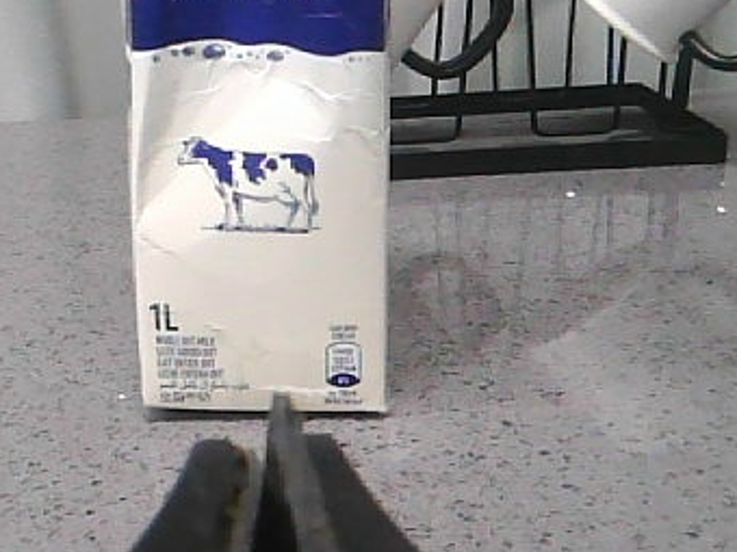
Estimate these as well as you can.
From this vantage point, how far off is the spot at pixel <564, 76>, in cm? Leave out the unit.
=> 68.4
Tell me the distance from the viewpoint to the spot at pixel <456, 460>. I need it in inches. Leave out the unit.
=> 11.9
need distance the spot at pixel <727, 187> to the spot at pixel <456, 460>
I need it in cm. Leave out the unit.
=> 28.0
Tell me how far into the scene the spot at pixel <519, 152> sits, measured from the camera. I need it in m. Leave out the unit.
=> 0.550
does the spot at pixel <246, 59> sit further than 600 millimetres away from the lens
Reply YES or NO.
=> NO.
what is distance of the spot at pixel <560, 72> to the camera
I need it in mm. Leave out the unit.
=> 683
